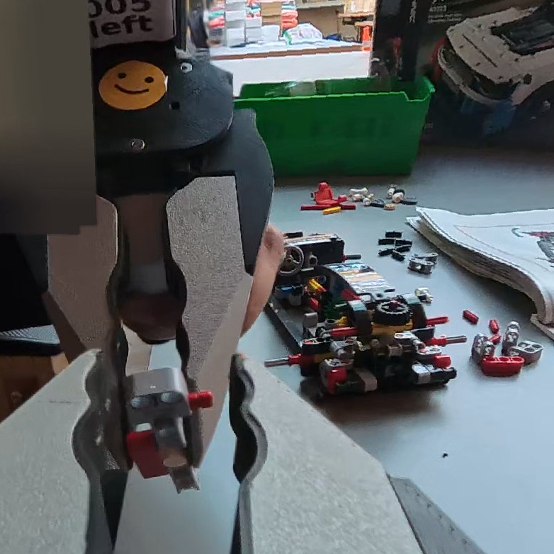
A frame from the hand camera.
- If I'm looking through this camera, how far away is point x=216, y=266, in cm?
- Maybe 19.0 centimetres.
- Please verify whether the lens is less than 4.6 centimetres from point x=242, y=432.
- No.
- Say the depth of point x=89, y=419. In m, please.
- I'd estimate 0.101 metres.
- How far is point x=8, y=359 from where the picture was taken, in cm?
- About 123.1 centimetres.
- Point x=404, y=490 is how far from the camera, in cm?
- That's 9.1 centimetres.
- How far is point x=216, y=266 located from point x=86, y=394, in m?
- It comes to 0.088 metres.
